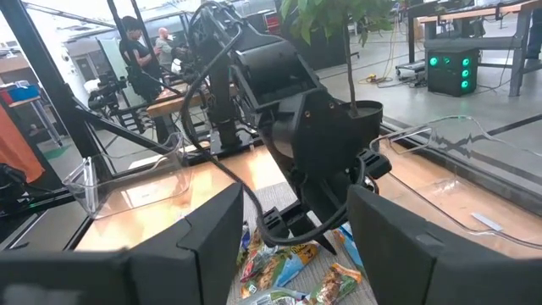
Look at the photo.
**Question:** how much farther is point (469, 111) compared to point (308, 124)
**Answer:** 2448 mm

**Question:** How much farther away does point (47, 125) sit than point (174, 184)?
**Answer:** 3194 mm

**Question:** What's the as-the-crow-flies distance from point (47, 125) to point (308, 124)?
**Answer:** 4869 mm

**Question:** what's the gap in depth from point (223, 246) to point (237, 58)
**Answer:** 230 mm

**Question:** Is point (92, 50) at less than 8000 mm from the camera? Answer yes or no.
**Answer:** yes

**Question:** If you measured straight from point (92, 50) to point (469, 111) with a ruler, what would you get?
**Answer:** 4588 mm

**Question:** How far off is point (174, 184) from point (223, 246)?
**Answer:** 648 mm

